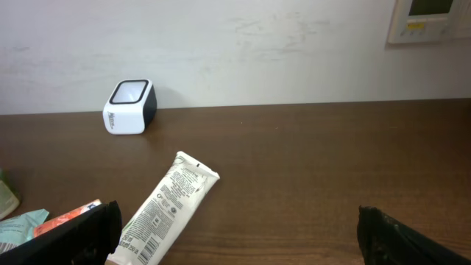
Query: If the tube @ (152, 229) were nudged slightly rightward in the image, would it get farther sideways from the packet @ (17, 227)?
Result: yes
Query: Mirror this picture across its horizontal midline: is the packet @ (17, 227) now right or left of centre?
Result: left
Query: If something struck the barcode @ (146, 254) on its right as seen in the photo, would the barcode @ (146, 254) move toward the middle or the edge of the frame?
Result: the edge
